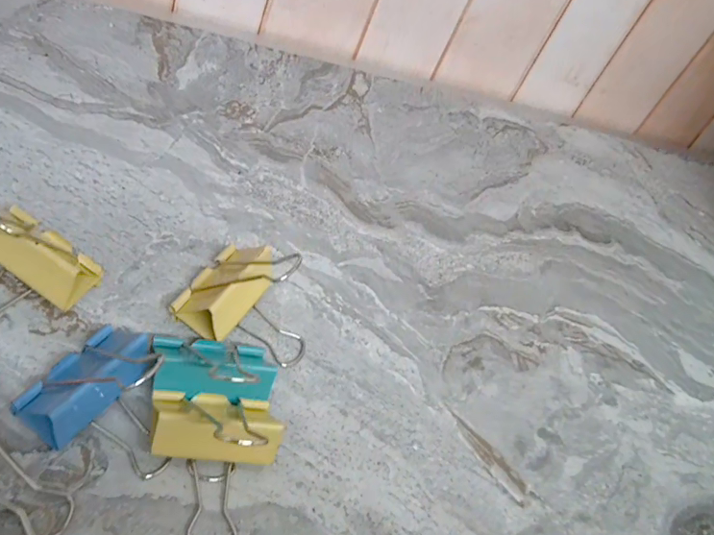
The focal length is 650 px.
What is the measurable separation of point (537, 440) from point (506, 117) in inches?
10.18

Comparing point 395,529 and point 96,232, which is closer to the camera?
point 395,529

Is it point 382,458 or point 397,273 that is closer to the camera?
point 382,458

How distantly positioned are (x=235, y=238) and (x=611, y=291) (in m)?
0.244

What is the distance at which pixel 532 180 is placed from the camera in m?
0.471

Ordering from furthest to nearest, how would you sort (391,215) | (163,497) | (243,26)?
(243,26) > (391,215) > (163,497)

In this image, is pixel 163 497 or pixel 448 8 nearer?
pixel 163 497

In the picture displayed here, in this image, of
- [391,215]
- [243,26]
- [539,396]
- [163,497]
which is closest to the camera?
[163,497]

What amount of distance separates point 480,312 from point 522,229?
86mm

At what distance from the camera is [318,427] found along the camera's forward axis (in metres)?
0.280

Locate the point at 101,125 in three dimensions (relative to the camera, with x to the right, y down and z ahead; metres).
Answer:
(-0.136, -0.069, 0.337)

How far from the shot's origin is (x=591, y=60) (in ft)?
1.846

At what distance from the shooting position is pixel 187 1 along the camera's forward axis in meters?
0.457

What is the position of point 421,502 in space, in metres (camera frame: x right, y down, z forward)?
(0.027, 0.097, 0.278)

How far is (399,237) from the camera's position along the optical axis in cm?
37.7

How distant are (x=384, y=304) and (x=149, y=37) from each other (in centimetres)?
21.3

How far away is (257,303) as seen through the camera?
30.7cm

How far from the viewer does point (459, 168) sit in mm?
444

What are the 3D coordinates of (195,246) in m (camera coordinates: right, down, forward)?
(-0.080, -0.009, 0.313)

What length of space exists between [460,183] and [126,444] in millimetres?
274

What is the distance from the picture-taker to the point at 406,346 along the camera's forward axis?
1.081 ft

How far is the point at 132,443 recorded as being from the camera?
0.787 feet

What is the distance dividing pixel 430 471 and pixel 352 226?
0.450 ft
